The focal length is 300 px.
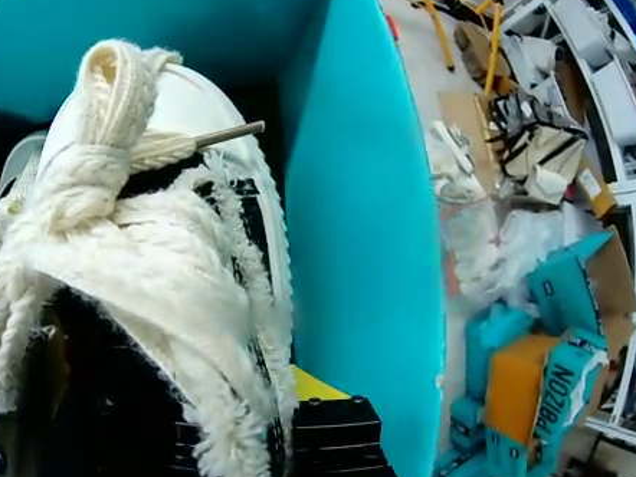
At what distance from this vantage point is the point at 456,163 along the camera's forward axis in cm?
119.3

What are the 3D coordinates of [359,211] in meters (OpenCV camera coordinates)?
(0.019, -0.012, 0.136)

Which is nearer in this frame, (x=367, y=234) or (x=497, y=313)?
(x=367, y=234)

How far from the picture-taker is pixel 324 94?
155mm

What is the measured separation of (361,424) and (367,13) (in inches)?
6.14

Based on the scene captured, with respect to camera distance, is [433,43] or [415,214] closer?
[415,214]

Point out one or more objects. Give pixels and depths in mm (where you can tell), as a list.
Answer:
- white-and-black canvas shoe (187, 94)
- teal cardboard shoebox (359, 178): 134 mm

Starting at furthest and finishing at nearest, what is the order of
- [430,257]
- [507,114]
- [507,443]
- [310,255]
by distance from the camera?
[507,114] > [507,443] > [310,255] > [430,257]

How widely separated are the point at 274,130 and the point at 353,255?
0.134 m

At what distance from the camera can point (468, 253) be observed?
111.5cm

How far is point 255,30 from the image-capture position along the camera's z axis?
0.527ft

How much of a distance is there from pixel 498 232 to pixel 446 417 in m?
0.887

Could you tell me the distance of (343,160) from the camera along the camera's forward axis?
0.475 ft

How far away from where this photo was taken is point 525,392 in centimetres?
80.3

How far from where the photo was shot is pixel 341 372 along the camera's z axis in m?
0.151

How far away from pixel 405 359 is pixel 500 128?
149.6 centimetres

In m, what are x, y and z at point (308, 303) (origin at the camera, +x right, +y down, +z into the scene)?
(-0.006, 0.041, 0.189)

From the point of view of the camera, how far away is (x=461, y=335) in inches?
46.00
